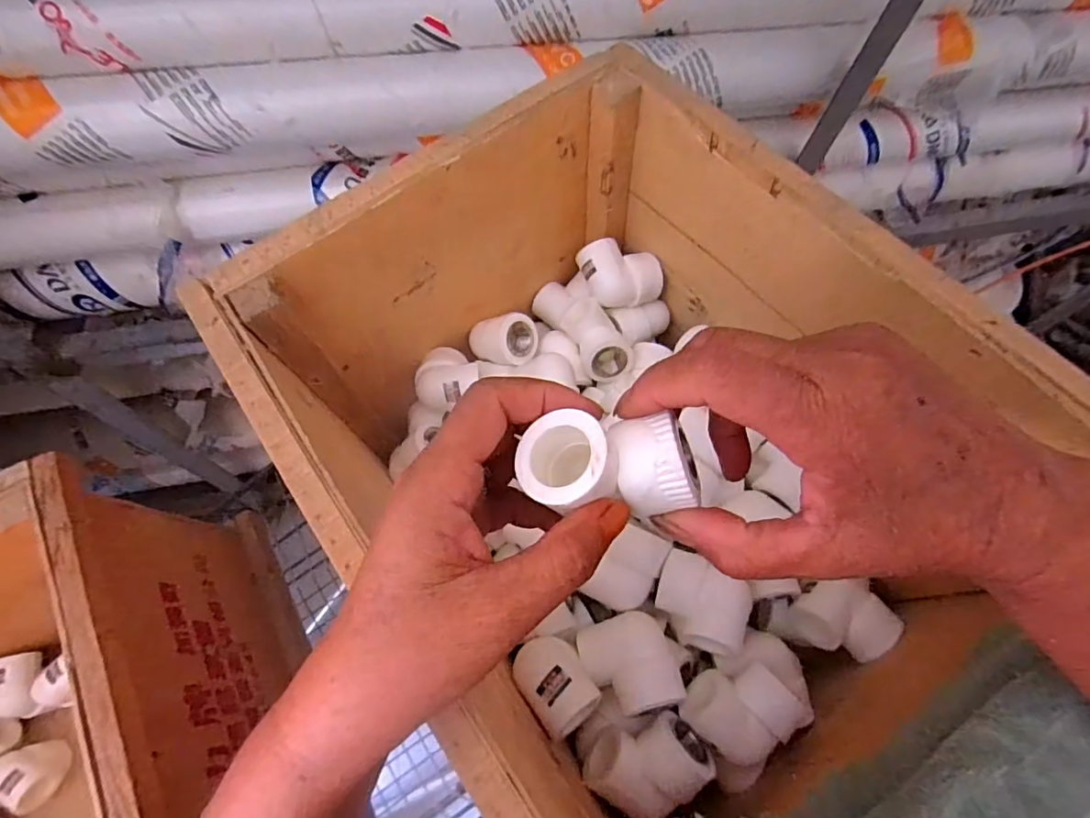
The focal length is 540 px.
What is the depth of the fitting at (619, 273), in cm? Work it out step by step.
Endpoints: (579, 273), (663, 273)
Real size ~ 6.9 cm
Size in the image = 663 - 579 = 84 px
Depth = focal length * real size / size in the image = 540 * 6.9 / 84 = 44.4 cm
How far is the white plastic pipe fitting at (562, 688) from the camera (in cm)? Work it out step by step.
Endpoints: (528, 640), (581, 724)
Real size ~ 5.7 cm
Size in the image = sqrt((581 - 528)**2 + (724 - 640)**2) = 99 px
Depth = focal length * real size / size in the image = 540 * 5.7 / 99 = 31.1 cm
